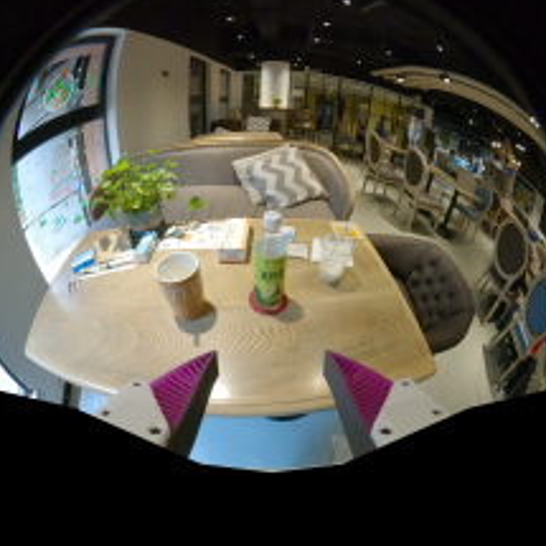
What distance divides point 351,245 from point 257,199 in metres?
0.966

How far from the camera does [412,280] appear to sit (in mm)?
906

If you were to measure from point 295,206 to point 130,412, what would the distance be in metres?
1.360

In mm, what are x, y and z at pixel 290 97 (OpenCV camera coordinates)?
(444, -4377, 4226)

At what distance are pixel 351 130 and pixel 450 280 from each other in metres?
5.917

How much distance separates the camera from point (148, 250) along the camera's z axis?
58.7 centimetres

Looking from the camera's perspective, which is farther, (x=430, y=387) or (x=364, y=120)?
(x=364, y=120)

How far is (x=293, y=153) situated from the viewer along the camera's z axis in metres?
1.334

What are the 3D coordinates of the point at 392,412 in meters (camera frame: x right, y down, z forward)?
(0.051, 0.060, 0.069)

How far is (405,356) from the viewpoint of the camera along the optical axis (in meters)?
0.400

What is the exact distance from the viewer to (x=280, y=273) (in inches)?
16.36

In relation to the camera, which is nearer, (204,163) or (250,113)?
(204,163)

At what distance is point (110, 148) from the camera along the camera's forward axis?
4.303 ft

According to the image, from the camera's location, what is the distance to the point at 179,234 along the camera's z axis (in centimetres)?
69.1

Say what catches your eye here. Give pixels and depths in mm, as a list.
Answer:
- zigzag-pattern cushion (283, 173): 1289 mm
- dark grey round chair (432, 285): 780 mm
- rounded light wooden table (140, 331): 417 mm
- leafy green plant (135, 184): 544 mm
- smaller white cup (333, 260): 500 mm
- tan paper cup (181, 283): 372 mm

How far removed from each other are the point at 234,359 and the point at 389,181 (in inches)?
120.62

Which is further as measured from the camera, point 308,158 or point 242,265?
point 308,158

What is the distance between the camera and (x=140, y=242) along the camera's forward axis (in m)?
0.591
